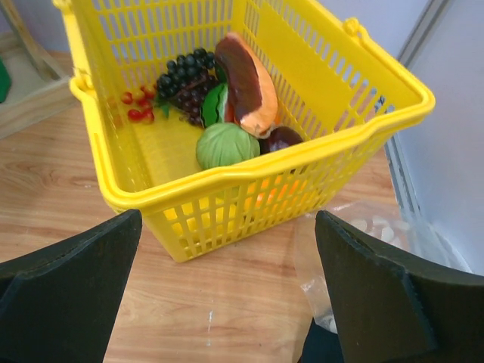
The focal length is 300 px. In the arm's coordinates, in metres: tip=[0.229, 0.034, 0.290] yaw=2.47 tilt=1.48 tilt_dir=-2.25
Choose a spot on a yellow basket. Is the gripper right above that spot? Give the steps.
Yellow basket: pixel (333, 77)
Spot straight below the gripper: (218, 321)
Gap right in the image ≈ 0.141 m
Gap up in the image ≈ 0.271 m
Image right, in the arm's axes = (cos(yaw), sin(yaw)) = (cos(2.47), sin(2.47)) = (-0.783, 0.622)
Image up, in the arm's axes = (-sin(yaw), cos(yaw)) = (-0.622, -0.783)
Move = gap right × image right + gap up × image up = 0.141 × (-0.783, 0.622) + 0.271 × (-0.622, -0.783) = (-0.279, -0.124) m
Target = tip + move = (0.229, 0.034) + (-0.279, -0.124) = (-0.050, -0.090) m
Length of the move = √((-0.279)² + (-0.124)²) = 0.305 m
Lined up (within 0.02 m)? 0.305 ≥ 0.02, so no
